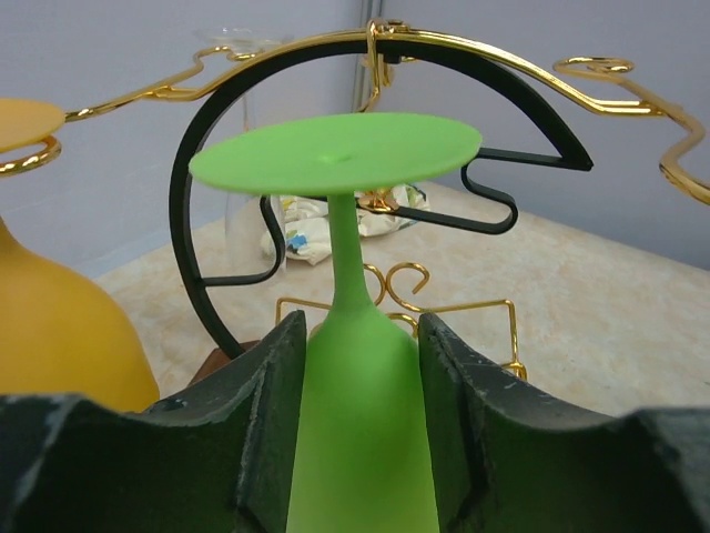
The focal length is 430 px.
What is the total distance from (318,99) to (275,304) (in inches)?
17.60

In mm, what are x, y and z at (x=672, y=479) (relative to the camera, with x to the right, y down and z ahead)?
(23, 16, 32)

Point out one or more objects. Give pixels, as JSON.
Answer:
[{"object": "green wine glass", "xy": [355, 379]}]

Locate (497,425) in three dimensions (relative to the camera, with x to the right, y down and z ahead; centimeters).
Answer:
(2.0, 2.3, 6.2)

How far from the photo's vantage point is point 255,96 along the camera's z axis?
0.64 metres

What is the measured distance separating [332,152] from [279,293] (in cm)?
39.1

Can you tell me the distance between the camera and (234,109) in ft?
2.00

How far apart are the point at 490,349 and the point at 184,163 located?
0.35m

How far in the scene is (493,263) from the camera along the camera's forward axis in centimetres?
59.8

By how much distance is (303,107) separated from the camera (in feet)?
2.42

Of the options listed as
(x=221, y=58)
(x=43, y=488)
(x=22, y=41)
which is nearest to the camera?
(x=43, y=488)

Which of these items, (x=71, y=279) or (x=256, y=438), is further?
(x=71, y=279)

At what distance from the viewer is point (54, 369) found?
184 mm

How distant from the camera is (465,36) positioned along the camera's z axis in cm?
73.3

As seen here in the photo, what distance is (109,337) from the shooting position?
214 mm

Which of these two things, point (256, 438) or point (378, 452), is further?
point (378, 452)

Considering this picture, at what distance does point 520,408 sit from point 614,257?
26.92 inches

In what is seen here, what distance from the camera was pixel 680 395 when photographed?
430 millimetres
